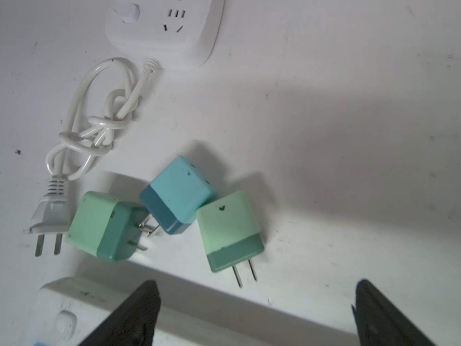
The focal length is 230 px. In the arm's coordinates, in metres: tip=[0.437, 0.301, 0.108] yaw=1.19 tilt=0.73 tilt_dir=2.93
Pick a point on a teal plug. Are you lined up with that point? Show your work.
Teal plug: pixel (105, 230)
Spot straight below the gripper: (272, 258)
Error right in the picture ~ -0.124 m
Error up in the picture ~ 0.022 m
Picture right, in the arm's axes = (cos(yaw), sin(yaw)) = (cos(1.19), sin(1.19)) = (0.372, 0.928)
Picture up, in the arm's axes = (-sin(yaw), cos(yaw)) = (-0.928, 0.372)
Move = error right * picture right + error up * picture up = -0.124 * (0.372, 0.928) + 0.022 * (-0.928, 0.372) = (-0.067, -0.107) m
Goal = tip + move = (0.437, 0.301) + (-0.067, -0.107) = (0.370, 0.194) m
Distance to move = sqrt((-0.067)**2 + (-0.107)**2) = 0.126 m
Lined up (within 0.02 m)? 0.126 >= 0.02, so no
